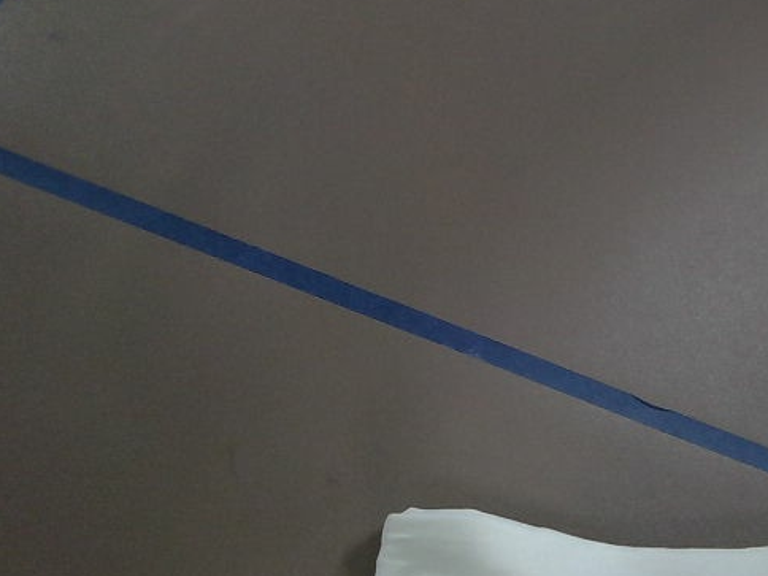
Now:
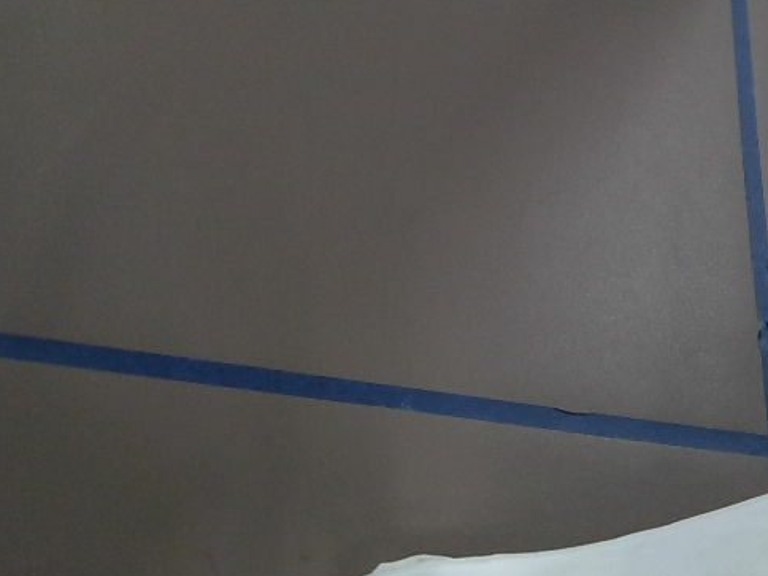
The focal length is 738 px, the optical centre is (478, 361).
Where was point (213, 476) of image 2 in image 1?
[256, 373]
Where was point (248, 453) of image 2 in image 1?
[298, 359]
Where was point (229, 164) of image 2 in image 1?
[347, 73]
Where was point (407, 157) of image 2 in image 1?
[529, 109]
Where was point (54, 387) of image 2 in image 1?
[117, 244]
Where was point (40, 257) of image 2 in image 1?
[136, 116]
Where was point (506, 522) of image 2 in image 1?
[556, 501]
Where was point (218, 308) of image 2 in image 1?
[302, 208]
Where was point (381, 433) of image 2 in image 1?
[442, 374]
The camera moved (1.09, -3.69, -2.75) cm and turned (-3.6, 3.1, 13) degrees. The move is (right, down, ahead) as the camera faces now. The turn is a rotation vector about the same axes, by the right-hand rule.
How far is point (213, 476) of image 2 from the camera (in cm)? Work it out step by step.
Match in image 1: (256, 373)
Lens distortion: small
Corrected for the turn = (256, 373) rotated by (3.6, -3.1, -13) degrees = (216, 382)
Parallax in y = 382 − 476 = -94 px
Pixels from centre = 382 − 361 = 21 px
Depth = (focal length × move down − pixels from centre × move ahead) ÷ parallax = (738 × (-3.69) − 21 × (-2.75)) ÷ (-94) = (-2723.22 − (-57.75)) ÷ (-94) = -2665.47 ÷ (-94) = 28.4 cm
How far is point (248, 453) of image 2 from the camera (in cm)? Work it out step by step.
Match in image 1: (298, 359)
Lens distortion: small
Corrected for the turn = (298, 359) rotated by (3.6, -3.1, -13) degrees = (254, 358)
Parallax in y = 358 − 453 = -95 px
Pixels from centre = 358 − 361 = -3 px
Depth = (focal length × move down − pixels from centre × move ahead) ÷ parallax = (738 × (-3.69) − (-3) × (-2.75)) ÷ (-95) = (-2723.22 − 8.25) ÷ (-95) = -2731.47 ÷ (-95) = 28.8 cm
